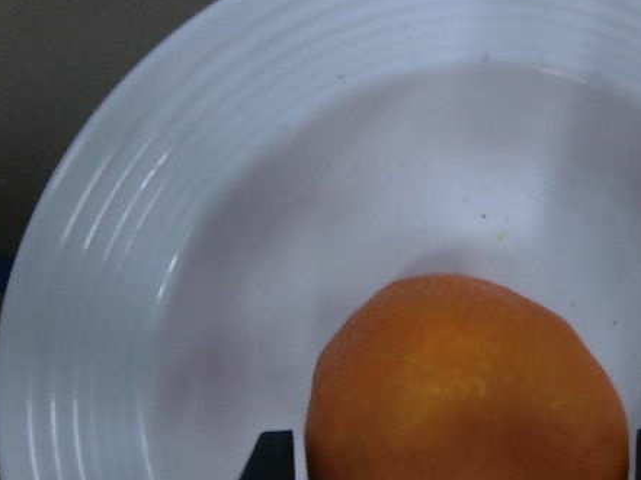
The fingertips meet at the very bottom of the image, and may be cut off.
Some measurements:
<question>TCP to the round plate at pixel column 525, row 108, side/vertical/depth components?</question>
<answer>Reaching the round plate means the fingers travel 17 mm to the right, 83 mm up and 17 mm forward.</answer>
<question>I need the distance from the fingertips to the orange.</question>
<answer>The gap from the gripper tips to the orange is around 40 mm.</answer>
